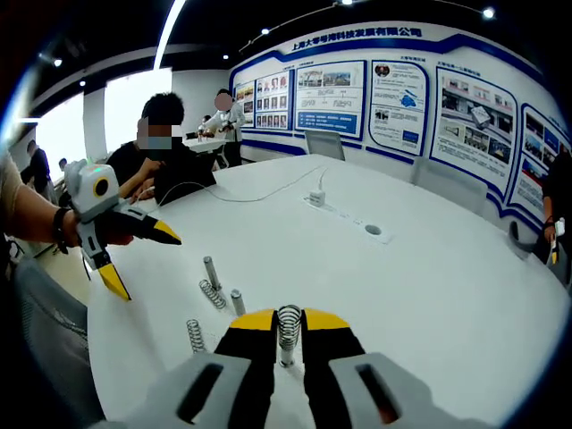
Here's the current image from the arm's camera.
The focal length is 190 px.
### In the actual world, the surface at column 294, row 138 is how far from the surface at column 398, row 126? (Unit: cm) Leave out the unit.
169.0

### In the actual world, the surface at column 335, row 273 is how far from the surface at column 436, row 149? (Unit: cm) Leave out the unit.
194.2

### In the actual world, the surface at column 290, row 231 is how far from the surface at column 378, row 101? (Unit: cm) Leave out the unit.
210.1

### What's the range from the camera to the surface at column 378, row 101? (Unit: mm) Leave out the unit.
1635

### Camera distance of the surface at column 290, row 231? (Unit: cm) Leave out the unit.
39.3

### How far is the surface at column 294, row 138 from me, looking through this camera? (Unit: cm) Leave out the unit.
284.8

